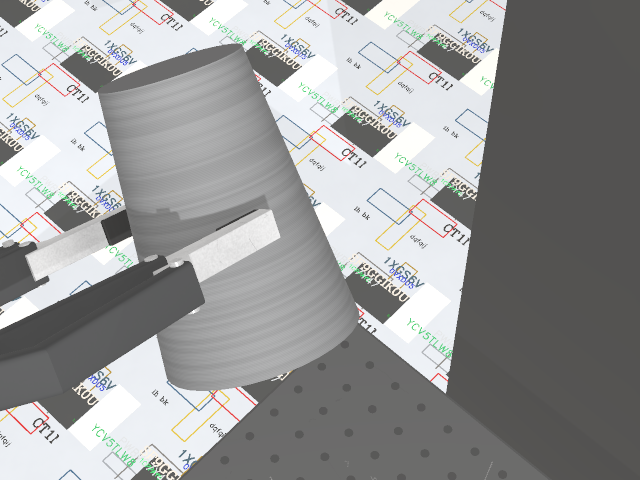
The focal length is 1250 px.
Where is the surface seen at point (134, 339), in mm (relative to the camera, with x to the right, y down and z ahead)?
(-55, 30, 371)

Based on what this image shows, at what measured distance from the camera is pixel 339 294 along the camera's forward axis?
0.467 meters

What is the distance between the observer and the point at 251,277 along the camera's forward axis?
0.443m

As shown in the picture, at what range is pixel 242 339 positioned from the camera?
44.7 centimetres

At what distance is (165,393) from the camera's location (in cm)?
172.2

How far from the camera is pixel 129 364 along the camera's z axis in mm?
1746

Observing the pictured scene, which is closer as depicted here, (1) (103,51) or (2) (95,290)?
(2) (95,290)

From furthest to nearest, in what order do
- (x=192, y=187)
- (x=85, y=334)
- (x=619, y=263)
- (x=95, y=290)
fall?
(x=619, y=263) → (x=192, y=187) → (x=95, y=290) → (x=85, y=334)

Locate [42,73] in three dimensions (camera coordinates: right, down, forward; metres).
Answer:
(-0.451, -0.270, 2.030)

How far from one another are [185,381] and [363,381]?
0.252 m

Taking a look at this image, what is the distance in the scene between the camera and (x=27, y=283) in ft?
1.546

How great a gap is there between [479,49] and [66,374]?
69.06 inches

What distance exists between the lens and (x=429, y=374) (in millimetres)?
1729

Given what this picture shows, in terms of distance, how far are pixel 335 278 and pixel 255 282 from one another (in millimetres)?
38

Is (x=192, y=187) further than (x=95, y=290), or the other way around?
(x=192, y=187)

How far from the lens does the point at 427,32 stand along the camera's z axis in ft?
6.762

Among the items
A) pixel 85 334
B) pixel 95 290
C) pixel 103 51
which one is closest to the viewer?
pixel 85 334

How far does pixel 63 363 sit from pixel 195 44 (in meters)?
1.746

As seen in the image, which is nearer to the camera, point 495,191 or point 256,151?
point 256,151

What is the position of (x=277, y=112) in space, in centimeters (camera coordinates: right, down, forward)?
(-6.7, -20.2, 197.8)

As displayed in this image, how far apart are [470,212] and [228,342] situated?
144.9 cm

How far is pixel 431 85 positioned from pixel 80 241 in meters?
1.563

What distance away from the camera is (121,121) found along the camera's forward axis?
44.0cm
